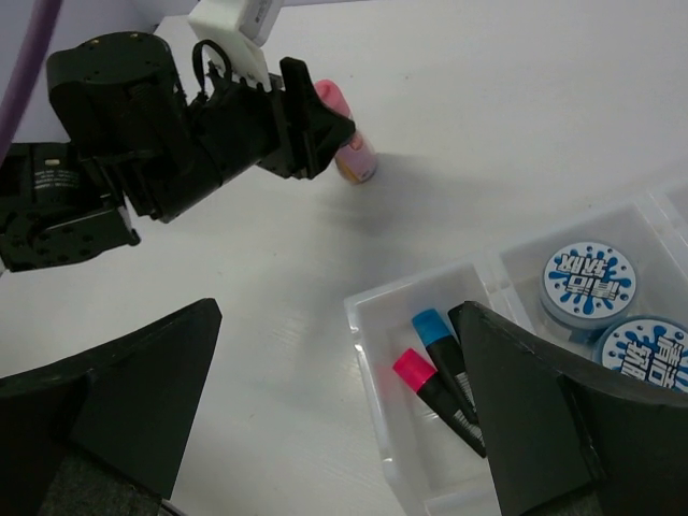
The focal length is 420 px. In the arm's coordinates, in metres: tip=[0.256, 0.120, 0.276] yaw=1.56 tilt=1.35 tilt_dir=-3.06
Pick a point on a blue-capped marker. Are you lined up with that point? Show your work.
Blue-capped marker: pixel (443, 348)
Spot straight below the gripper: (453, 399)
Offset right in the image: about -0.003 m
Offset up in the image: about 0.042 m
Image right, in the arm's axes = (cos(yaw), sin(yaw)) = (cos(1.56), sin(1.56)) = (0.011, 1.000)
Image up, in the arm's axes = (-sin(yaw), cos(yaw)) = (-1.000, 0.011)
Move = offset right * image right + offset up * image up = -0.003 * (0.011, 1.000) + 0.042 * (-1.000, 0.011) = (-0.042, -0.003) m
Goal = tip + move = (0.256, 0.120) + (-0.042, -0.003) = (0.214, 0.117) m
Length of the move = sqrt((-0.042)^2 + (-0.003)^2) = 0.042 m
Lined up (within 0.02 m)? 0.042 >= 0.02, so no
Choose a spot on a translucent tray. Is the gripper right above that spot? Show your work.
Translucent tray: pixel (435, 477)
Spot straight below the gripper: (453, 399)
Offset right in the image: about -0.022 m
Offset up in the image: about -0.058 m
Image right, in the arm's axes = (cos(yaw), sin(yaw)) = (cos(1.56), sin(1.56)) = (0.011, 1.000)
Image up, in the arm's axes = (-sin(yaw), cos(yaw)) = (-1.000, 0.011)
Move = offset right * image right + offset up * image up = -0.022 * (0.011, 1.000) + (-0.058) * (-1.000, 0.011) = (0.058, -0.023) m
Goal = tip + move = (0.256, 0.120) + (0.058, -0.023) = (0.314, 0.097) m
Length of the move = sqrt(0.058^2 + (-0.023)^2) = 0.062 m
Lined up (within 0.02 m)? 0.062 >= 0.02, so no
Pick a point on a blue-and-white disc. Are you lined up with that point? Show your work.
Blue-and-white disc: pixel (588, 289)
Spot straight below the gripper: (453, 399)
Offset right in the image: about 0.109 m
Offset up in the image: about 0.062 m
Image right, in the arm's axes = (cos(yaw), sin(yaw)) = (cos(1.56), sin(1.56)) = (0.011, 1.000)
Image up, in the arm's axes = (-sin(yaw), cos(yaw)) = (-1.000, 0.011)
Move = offset right * image right + offset up * image up = 0.109 * (0.011, 1.000) + 0.062 * (-1.000, 0.011) = (-0.061, 0.110) m
Goal = tip + move = (0.256, 0.120) + (-0.061, 0.110) = (0.195, 0.230) m
Length of the move = sqrt((-0.061)^2 + 0.110^2) = 0.126 m
Lined up (within 0.02 m)? 0.126 >= 0.02, so no
